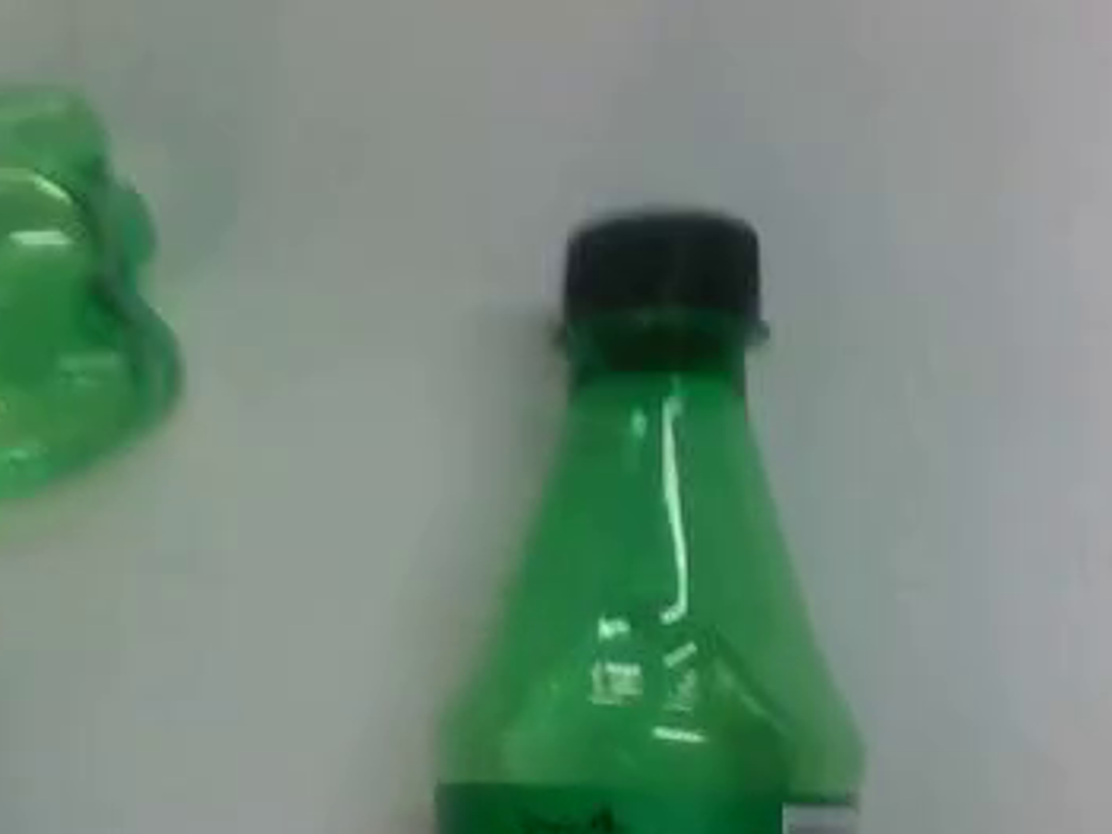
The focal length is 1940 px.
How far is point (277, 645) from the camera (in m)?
0.325
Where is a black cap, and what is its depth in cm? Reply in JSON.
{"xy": [651, 261], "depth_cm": 28.3}
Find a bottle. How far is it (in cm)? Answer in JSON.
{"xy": [651, 759], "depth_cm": 25.9}
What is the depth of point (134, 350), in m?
0.306
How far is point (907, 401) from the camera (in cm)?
31.1
